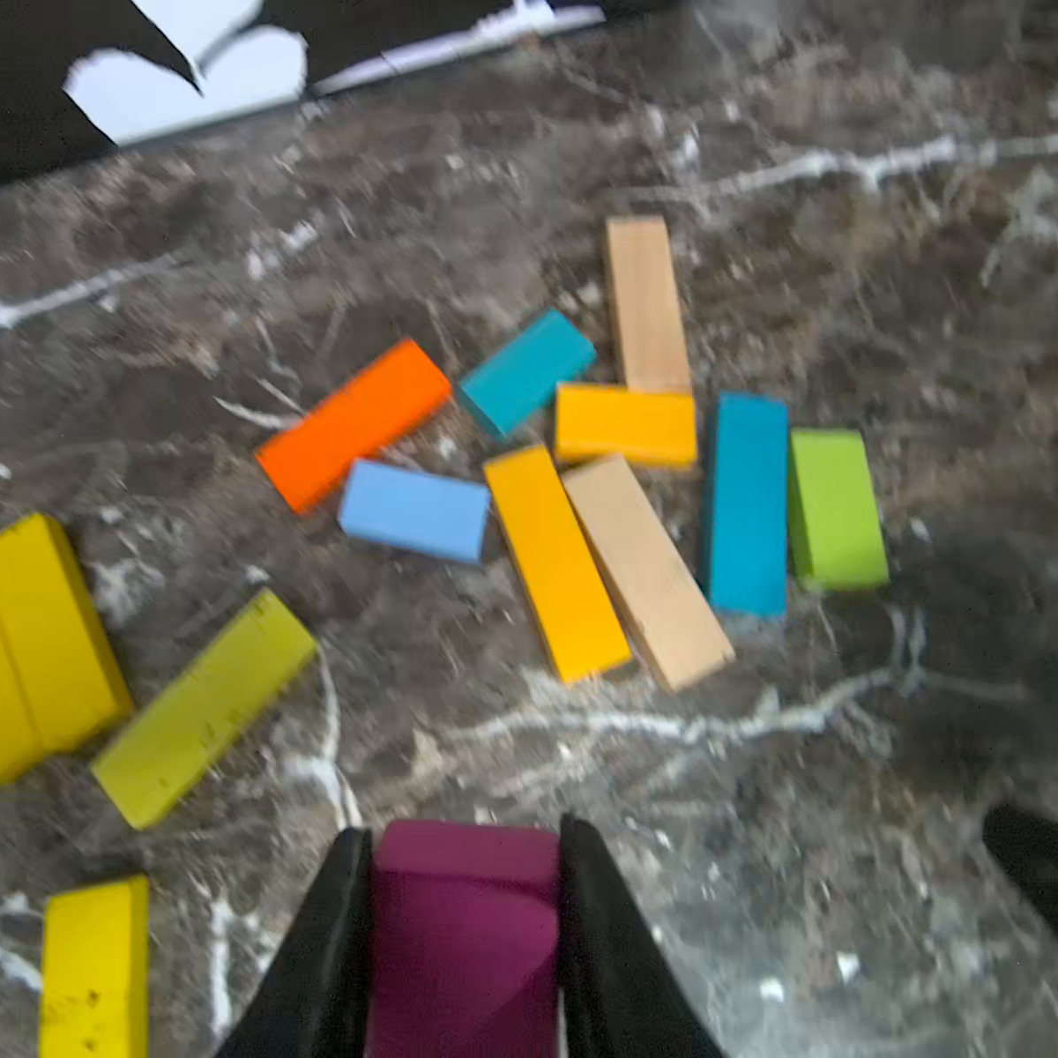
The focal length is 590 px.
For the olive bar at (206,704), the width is 3 cm.
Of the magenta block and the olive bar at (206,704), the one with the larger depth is the olive bar.
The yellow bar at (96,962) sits 20 cm from the camera.
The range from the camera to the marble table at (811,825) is 22 cm.
